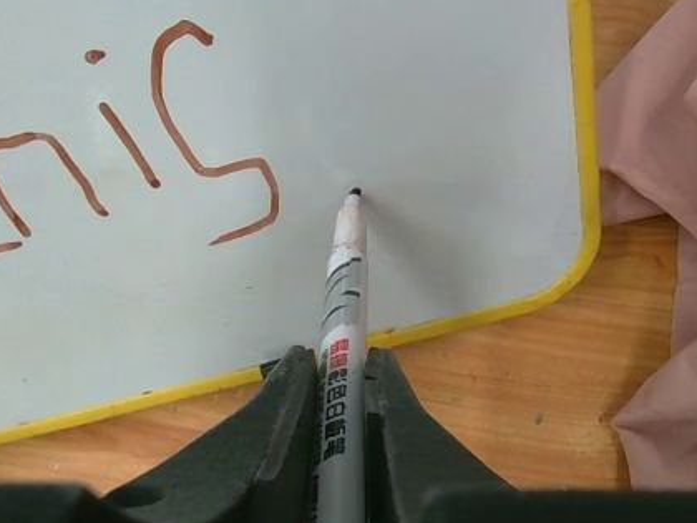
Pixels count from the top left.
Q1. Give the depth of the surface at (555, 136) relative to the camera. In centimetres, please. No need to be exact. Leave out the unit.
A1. 19

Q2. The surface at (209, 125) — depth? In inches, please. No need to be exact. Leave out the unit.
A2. 7

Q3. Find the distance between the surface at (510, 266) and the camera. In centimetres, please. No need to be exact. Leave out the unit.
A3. 21

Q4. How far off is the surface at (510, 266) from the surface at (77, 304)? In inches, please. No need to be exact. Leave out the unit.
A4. 5

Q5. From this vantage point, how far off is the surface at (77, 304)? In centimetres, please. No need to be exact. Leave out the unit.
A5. 21

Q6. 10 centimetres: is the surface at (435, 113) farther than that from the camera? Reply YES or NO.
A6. YES

